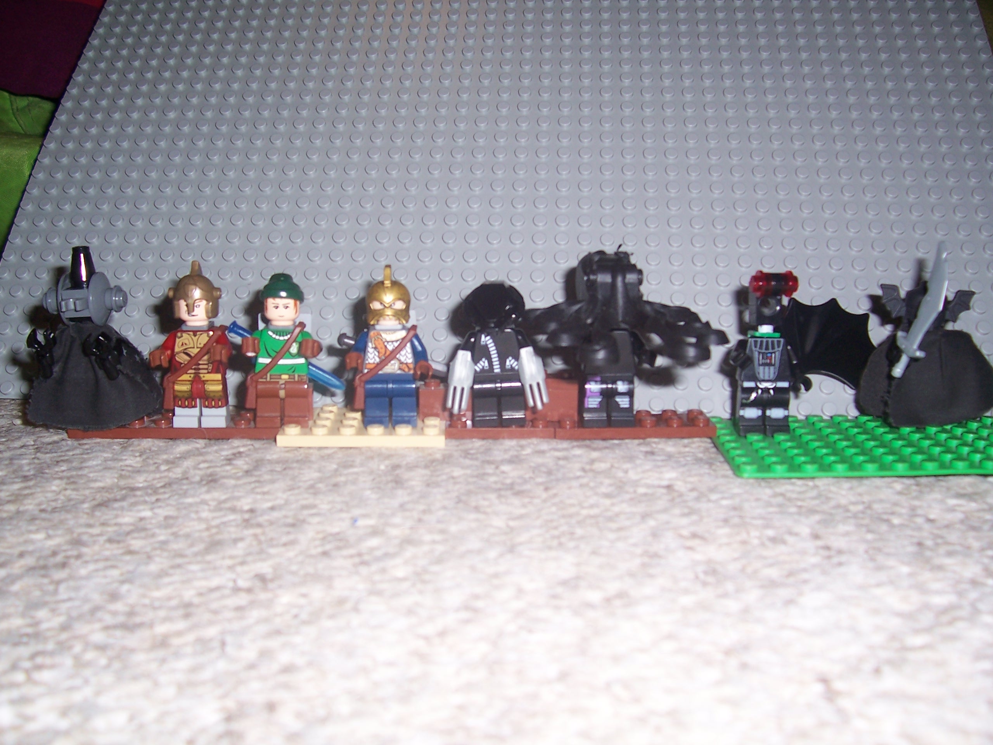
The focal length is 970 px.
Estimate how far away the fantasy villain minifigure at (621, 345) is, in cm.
28.6
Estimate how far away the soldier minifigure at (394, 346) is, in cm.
28.5
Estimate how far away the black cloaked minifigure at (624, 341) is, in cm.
28.6
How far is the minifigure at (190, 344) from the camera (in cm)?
28.2
